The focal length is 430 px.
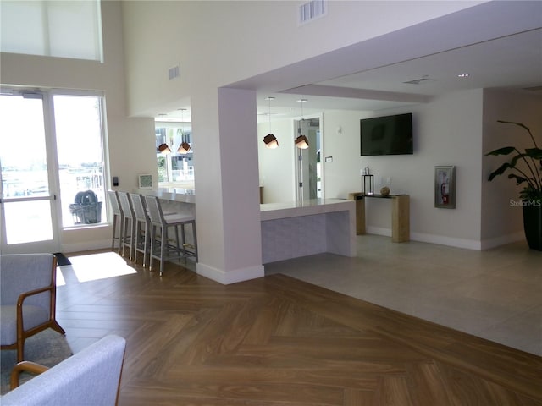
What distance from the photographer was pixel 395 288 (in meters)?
4.73

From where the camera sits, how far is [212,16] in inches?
189

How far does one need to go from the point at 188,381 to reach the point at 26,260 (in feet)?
5.55

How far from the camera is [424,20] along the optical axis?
266 cm

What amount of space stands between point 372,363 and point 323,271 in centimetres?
245

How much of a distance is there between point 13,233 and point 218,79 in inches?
177

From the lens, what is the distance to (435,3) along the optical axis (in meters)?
2.59

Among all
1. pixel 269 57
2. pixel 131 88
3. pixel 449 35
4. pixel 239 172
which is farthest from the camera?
pixel 131 88

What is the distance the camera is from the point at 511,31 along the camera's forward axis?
298cm

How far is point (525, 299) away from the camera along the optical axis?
13.9 ft

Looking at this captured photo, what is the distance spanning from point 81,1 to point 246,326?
6.49m

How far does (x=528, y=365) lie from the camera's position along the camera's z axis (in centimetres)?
291

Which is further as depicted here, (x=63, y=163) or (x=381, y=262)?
(x=63, y=163)

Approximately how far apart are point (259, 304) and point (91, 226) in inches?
177

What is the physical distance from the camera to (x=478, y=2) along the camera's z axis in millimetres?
2377

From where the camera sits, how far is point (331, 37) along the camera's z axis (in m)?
3.29

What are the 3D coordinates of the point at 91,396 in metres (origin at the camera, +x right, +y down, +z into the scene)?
(-0.65, 0.70, 1.55)

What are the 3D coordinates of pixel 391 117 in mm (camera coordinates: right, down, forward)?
(2113, -1505, 7496)

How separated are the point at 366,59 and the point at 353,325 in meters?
2.28

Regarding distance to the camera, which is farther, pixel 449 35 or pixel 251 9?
pixel 251 9

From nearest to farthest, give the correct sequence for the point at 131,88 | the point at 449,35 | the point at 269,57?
the point at 449,35, the point at 269,57, the point at 131,88

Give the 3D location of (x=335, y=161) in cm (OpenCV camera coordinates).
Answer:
(133, -86, 880)

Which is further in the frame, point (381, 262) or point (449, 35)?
point (381, 262)
